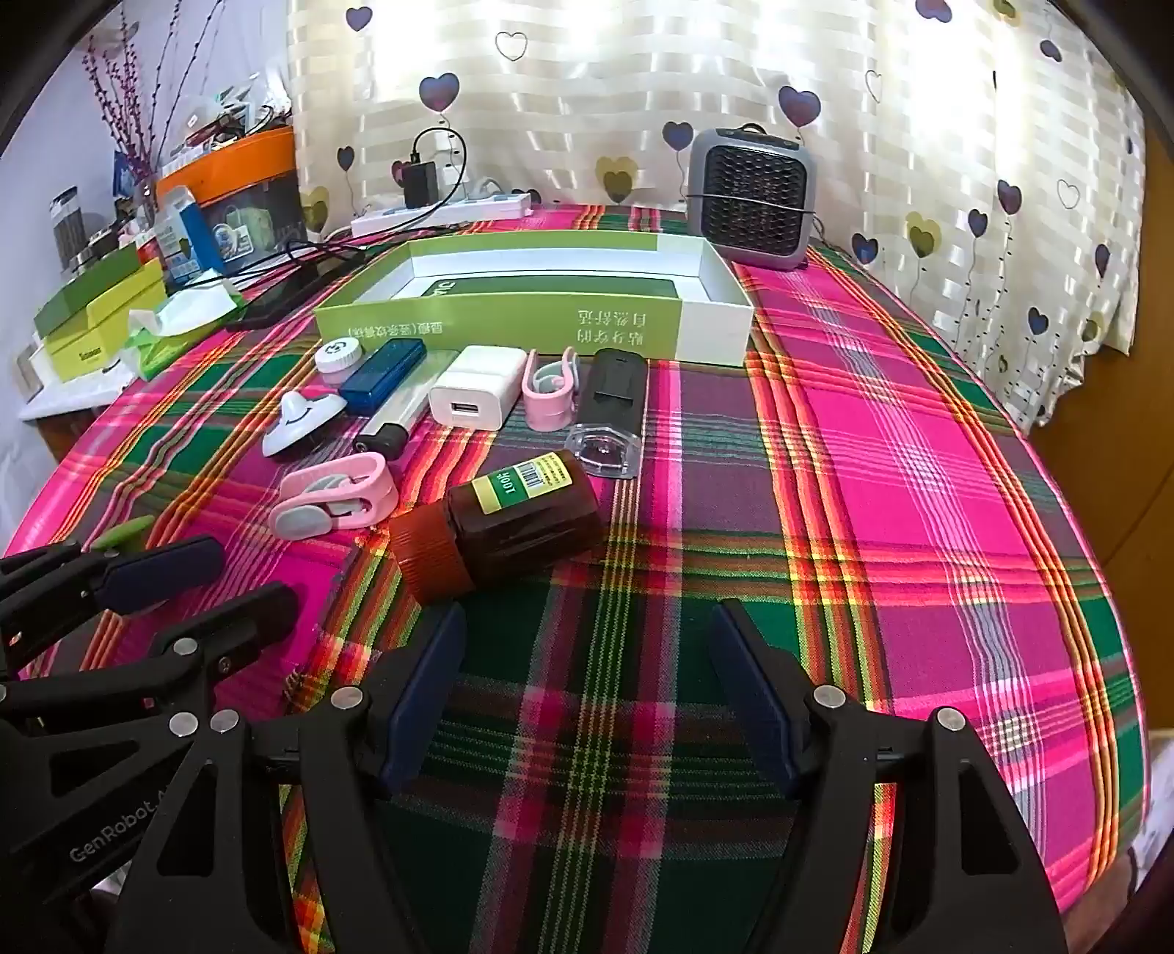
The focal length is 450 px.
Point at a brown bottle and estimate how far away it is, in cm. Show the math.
Position in the image: (511, 521)
Endpoints: (398, 562), (594, 493)
Size in pixels = sqrt((594 - 398)^2 + (562 - 493)^2) = 208 px
Actual size ≈ 5.4 cm
Depth = focal length * actual size / size in pixels = 450 * 5.4 / 208 = 11.7 cm
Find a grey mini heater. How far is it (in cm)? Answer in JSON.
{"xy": [752, 183], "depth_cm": 30.6}
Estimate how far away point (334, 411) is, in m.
0.169
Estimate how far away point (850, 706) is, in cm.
6.7
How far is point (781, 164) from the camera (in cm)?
28.5
